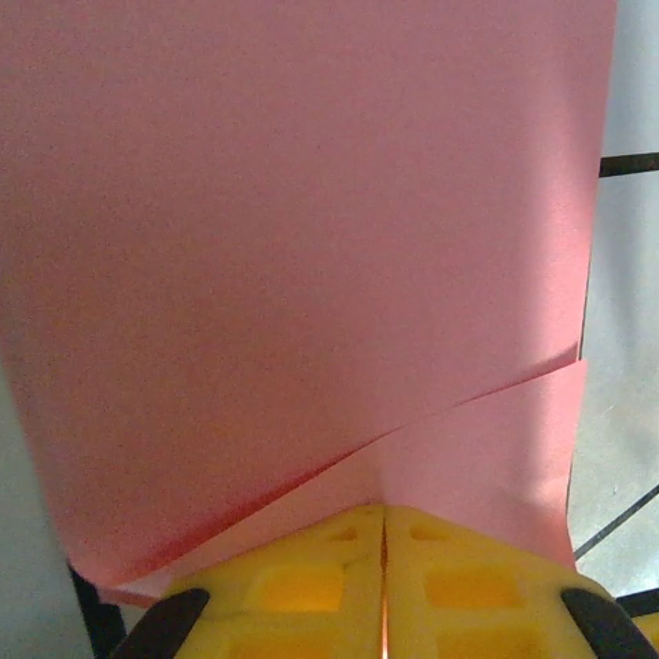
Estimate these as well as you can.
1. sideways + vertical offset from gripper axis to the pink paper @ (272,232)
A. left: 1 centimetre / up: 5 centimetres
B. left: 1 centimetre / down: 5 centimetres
A. left: 1 centimetre / up: 5 centimetres
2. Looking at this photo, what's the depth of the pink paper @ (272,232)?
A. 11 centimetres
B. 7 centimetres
B. 7 centimetres
